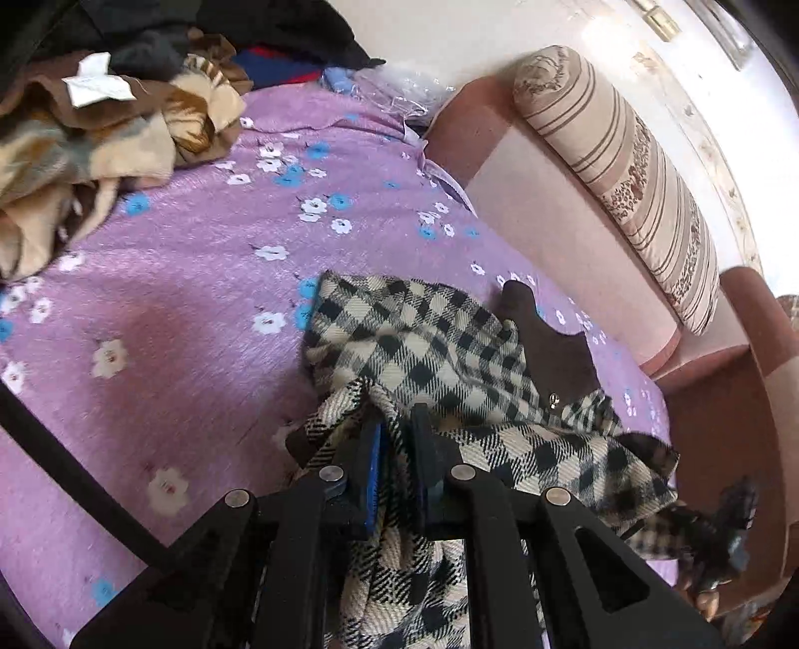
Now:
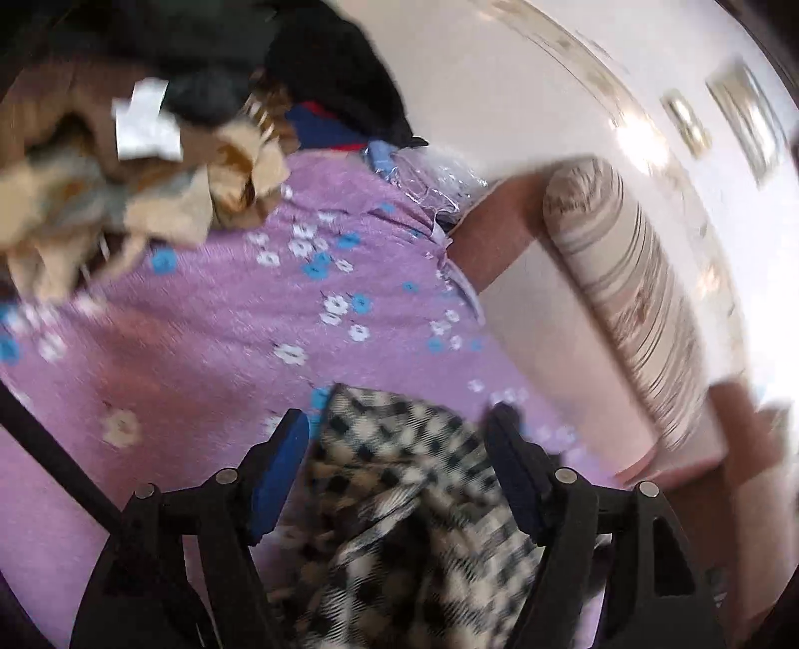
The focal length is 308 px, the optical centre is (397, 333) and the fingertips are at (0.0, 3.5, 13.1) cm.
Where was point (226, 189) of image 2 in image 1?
[185, 129]
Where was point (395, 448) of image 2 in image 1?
[397, 326]
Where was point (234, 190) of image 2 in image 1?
[193, 128]
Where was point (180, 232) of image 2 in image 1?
[146, 167]
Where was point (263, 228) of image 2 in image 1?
[229, 157]
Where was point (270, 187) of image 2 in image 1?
[230, 119]
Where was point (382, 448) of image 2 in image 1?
[383, 327]
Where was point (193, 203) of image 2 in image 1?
[154, 139]
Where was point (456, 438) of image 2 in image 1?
[463, 314]
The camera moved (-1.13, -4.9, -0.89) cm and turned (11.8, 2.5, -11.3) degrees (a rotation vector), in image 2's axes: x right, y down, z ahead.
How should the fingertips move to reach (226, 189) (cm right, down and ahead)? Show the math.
In image 1: (185, 129)
Lens distortion: too large to triangulate
Depth ≈ 20.8 cm
Right of the camera ≈ -14.2 cm
Down from the camera ≈ -12.1 cm
From the fingertips = (right, down, depth) − fingertips = (-14.2, -12.1, 20.8) − (0.0, 3.5, 13.1) = (-14.2, -15.6, 7.7) cm
Would closing now pinch that exact spot? no
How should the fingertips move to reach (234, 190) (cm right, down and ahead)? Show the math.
In image 1: (193, 128)
Lens distortion: too large to triangulate
Depth ≈ 21.4 cm
Right of the camera ≈ -13.8 cm
Down from the camera ≈ -12.1 cm
From the fingertips = (right, down, depth) − fingertips = (-13.8, -12.1, 21.4) − (0.0, 3.5, 13.1) = (-13.8, -15.6, 8.3) cm
Would closing now pinch that exact spot? no
